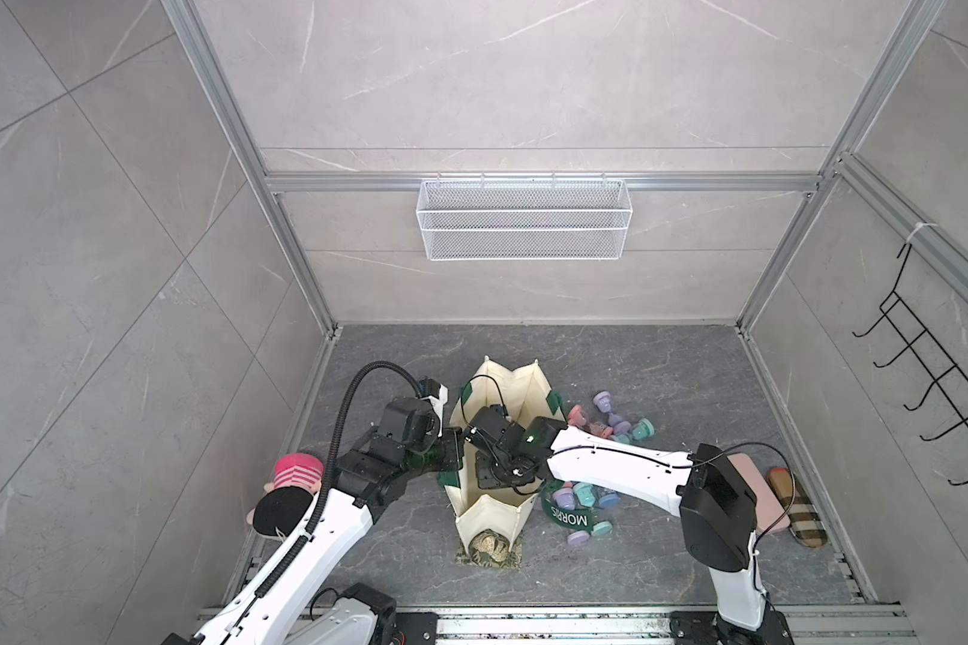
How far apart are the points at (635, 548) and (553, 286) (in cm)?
66.7
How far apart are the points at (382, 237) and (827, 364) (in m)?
1.067
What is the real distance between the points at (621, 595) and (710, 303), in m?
0.808
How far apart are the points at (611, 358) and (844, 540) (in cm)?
62.8
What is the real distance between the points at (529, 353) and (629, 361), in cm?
26.6
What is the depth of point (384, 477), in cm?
53.1
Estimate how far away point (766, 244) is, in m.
1.091
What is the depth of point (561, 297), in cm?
120.1
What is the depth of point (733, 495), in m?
0.522
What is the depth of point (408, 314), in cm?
124.9
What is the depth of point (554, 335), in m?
1.213
